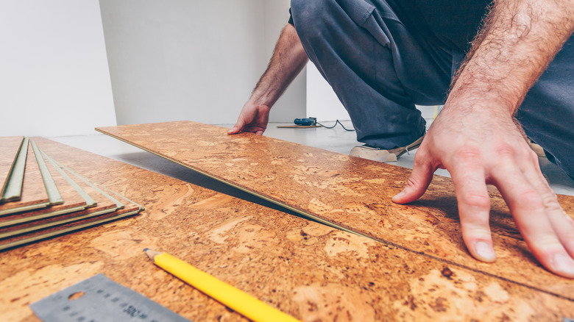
Find the distance between the shoe located at (382,153) and the camera.
(a) 1011 mm
(b) 285 mm
(c) 537 mm
=> a
The point at (82,215) closer than the point at (469,29)?
(a) No
(b) Yes
=> b
Work out how far the point at (441,1) is from the camera's viewpoint.
(a) 812 mm
(b) 338 mm
(c) 524 mm
=> a
From this vantage point, how far off is the point at (470,223)?
(a) 443 mm
(b) 207 mm
=> a
Not the pixel distance, the real one: how far is the shoe located at (382,153) from the point at (441,1)?
(a) 428 mm
(b) 207 mm
=> a
Measure how far the point at (470,223) and the point at (469,29) are from each other.
(a) 911 mm
(b) 583 mm
(c) 1426 mm
(d) 373 mm
=> b
